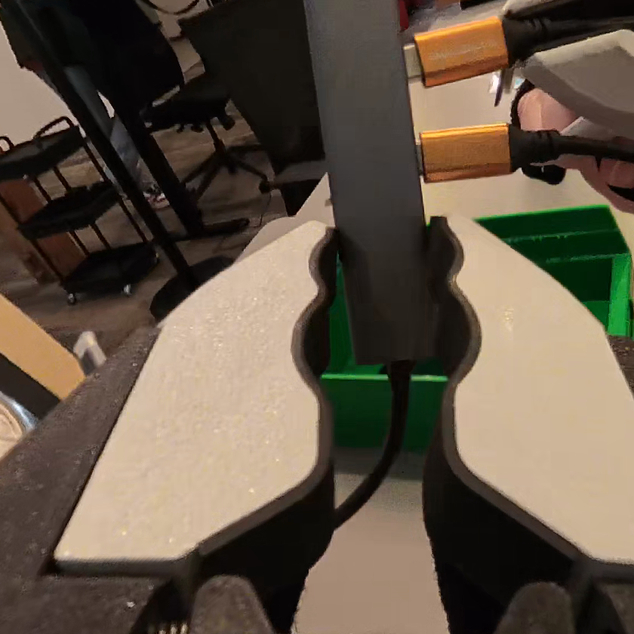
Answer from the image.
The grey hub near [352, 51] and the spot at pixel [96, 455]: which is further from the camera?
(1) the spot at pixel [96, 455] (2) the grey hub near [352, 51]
2
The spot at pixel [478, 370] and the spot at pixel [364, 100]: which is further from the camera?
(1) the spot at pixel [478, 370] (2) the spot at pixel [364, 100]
2
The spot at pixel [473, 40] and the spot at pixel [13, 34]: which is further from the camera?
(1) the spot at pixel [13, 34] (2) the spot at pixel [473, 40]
1
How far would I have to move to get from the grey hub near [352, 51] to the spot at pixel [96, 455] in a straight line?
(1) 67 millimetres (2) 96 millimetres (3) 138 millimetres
2
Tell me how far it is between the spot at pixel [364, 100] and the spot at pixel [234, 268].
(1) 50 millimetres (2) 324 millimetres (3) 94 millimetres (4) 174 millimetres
1
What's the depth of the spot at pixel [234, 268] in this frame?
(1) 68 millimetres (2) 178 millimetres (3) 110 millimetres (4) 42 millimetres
3
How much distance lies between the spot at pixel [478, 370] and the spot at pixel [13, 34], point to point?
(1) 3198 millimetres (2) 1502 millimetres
1
